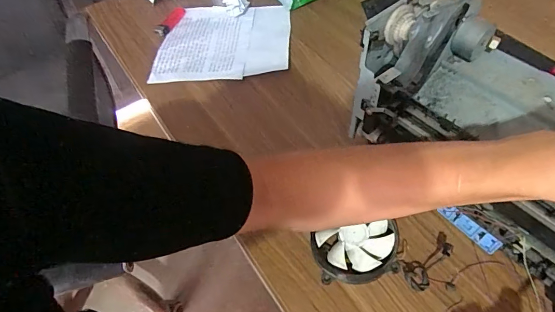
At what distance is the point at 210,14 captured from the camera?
2.260ft

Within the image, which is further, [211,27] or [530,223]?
[211,27]

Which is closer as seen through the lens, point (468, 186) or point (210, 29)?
point (468, 186)

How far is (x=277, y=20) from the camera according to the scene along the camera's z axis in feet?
2.192

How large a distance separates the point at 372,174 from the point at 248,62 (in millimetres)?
369

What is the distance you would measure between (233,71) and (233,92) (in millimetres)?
33

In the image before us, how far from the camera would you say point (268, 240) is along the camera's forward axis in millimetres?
431

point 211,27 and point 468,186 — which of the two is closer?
point 468,186

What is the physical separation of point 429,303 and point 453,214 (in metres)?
0.102

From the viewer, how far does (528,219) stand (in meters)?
0.323

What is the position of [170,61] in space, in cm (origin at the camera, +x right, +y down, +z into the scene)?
(-17.0, -15.3, 61.9)

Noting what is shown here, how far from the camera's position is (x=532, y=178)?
230 mm

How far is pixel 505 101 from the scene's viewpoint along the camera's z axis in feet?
1.393

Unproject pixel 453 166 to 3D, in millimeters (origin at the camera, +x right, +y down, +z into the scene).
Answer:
(124, 7, 260)

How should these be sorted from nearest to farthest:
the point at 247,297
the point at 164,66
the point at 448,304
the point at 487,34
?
the point at 448,304 → the point at 487,34 → the point at 164,66 → the point at 247,297

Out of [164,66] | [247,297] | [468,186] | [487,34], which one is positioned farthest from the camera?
[247,297]

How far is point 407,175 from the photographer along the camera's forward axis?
0.275m

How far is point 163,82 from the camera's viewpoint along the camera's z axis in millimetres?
592

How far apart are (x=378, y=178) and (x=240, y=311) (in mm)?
913

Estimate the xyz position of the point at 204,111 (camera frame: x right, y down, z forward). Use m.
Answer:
(-0.106, -0.066, 0.566)

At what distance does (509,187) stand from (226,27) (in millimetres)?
549

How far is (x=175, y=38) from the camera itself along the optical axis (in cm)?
65.3

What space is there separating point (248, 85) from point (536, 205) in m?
0.406
